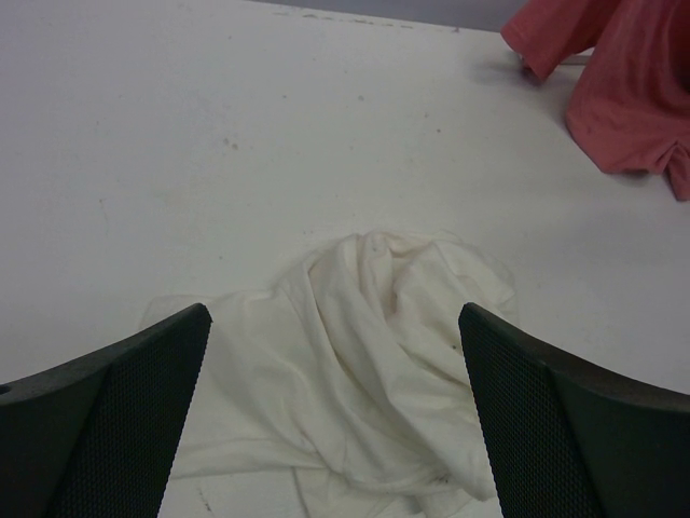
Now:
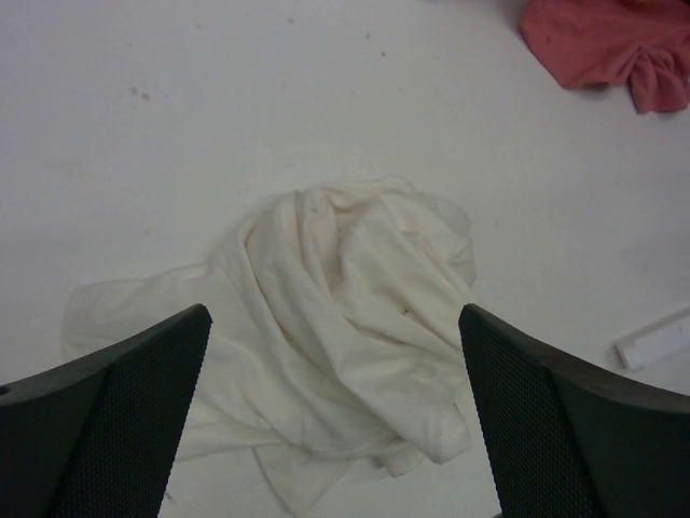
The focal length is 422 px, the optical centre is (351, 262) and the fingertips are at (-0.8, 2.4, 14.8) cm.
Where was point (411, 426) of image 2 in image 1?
[456, 455]
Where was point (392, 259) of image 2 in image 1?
[444, 296]
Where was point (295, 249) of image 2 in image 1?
[355, 280]
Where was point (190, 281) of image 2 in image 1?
[255, 301]
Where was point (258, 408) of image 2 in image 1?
[304, 429]
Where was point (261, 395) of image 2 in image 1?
[309, 416]
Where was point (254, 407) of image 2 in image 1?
[301, 427]
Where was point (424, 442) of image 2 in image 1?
[468, 474]
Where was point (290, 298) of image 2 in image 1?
[347, 321]
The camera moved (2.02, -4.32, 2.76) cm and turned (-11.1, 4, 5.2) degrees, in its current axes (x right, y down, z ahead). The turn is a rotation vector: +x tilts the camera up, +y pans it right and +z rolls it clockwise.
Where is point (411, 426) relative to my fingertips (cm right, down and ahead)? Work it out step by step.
Match in image 1: (456, 455)
Lens distortion: small
Without the rotation = (456, 455) rotated by (11.1, -4, -5.2) degrees = (432, 353)
Shift in y = 353 - 426 = -73 px
Pixels from centre = 353 - 262 = 91 px
Depth = (focal length · move down - pixels from centre · move ahead) / shift = (422 · (-4.32) - 91 · 2.76) / (-73) = (-1823.04 - 251.16) / (-73) = -2074.2 / (-73) = 28.4 cm
Right of the camera = (x - centre x) · depth / focal length = (411 - 351) · 28.4 / 422 = 4.0 cm
Down from the camera = (y - centre y) · depth / focal length = (426 - 262) · 28.4 / 422 = 11.0 cm
Offset = (right, down, depth) - fingertips = (4.0, 11.0, 28.4) - (-0.8, 2.4, 14.8) = (4.8, 8.6, 13.6) cm
Would the fingertips close on that exact spot? no
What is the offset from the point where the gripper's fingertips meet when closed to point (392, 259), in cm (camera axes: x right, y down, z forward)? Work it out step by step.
Match in image 1: (444, 296)
Lens distortion: small
Without the rotation = (444, 296) rotated by (11.1, -4, -5.2) degrees = (413, 207)
Shift in y = 207 - 259 = -52 px
Pixels from centre = 207 - 262 = -55 px
Depth = (focal length · move down - pixels from centre · move ahead) / shift = (422 · (-4.32) - (-55) · 2.76) / (-52) = (-1823.04 - (-151.8)) / (-52) = -1671.24 / (-52) = 32.1 cm
Right of the camera = (x - centre x) · depth / focal length = (392 - 351) · 32.1 / 422 = 3.1 cm
Down from the camera = (y - centre y) · depth / focal length = (259 - 262) · 32.1 / 422 = -0.2 cm
Offset = (right, down, depth) - fingertips = (3.1, -0.2, 32.1) - (-0.8, 2.4, 14.8) = (3.9, -2.6, 17.3) cm
Would the fingertips close on that exact spot? no
